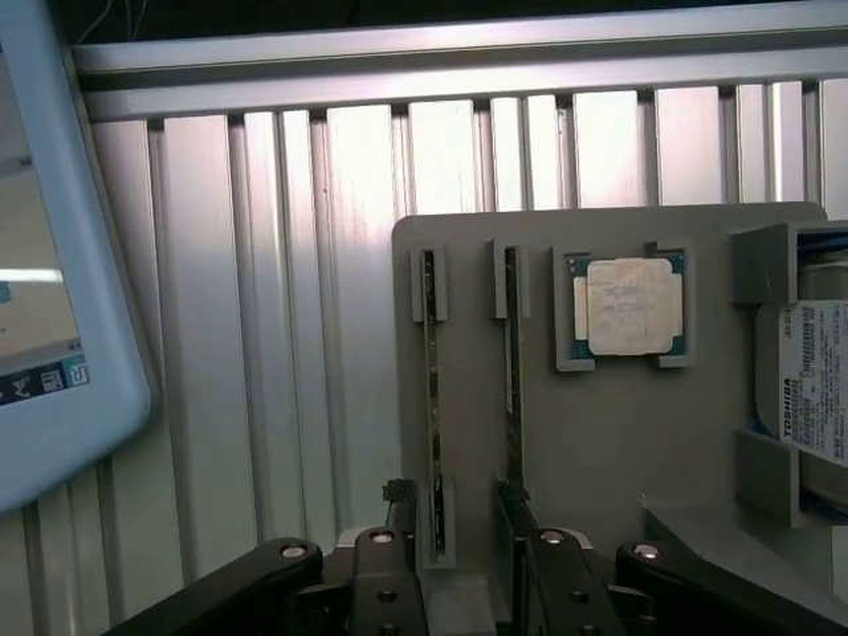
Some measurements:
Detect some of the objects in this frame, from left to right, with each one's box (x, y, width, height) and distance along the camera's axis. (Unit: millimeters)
- light blue monitor: [0, 0, 152, 511], 223 mm
- gray plastic tray: [394, 203, 431, 371], 248 mm

